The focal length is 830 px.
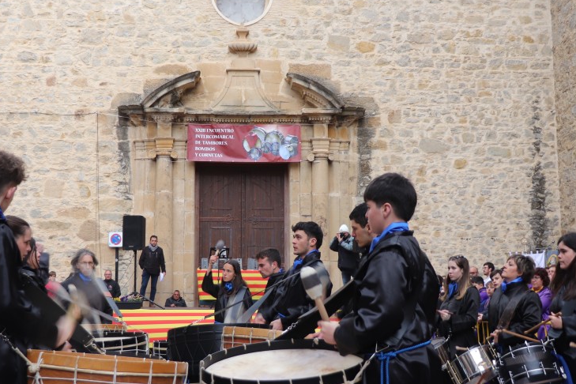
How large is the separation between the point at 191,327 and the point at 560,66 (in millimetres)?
12311

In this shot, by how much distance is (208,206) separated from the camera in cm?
1656

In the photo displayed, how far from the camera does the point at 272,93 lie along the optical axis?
651 inches

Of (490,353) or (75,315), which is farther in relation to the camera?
(490,353)

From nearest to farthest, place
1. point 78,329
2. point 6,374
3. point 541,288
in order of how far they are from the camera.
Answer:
point 6,374 < point 78,329 < point 541,288

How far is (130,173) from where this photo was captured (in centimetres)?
1603

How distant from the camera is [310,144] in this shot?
16320mm

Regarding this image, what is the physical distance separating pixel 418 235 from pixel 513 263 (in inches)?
373

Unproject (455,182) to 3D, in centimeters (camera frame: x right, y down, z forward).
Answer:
(332, -19, 1662)

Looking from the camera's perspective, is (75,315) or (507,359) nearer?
(75,315)

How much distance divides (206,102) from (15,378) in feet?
42.8

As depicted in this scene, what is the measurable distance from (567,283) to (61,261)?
38.3 feet

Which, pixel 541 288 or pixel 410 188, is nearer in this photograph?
pixel 410 188

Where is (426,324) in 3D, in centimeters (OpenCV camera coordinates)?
(68, 65, 408)

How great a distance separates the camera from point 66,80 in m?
16.1

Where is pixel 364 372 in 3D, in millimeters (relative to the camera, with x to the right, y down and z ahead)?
(357, 843, 3877)

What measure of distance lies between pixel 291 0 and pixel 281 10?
11.5 inches

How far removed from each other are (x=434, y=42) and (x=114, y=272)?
7832 millimetres

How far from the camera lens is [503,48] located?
56.0ft

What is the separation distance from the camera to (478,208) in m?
16.6

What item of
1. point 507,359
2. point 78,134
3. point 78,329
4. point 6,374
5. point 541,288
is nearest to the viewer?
point 6,374

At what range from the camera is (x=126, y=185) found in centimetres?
1602

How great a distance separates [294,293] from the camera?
21.4ft
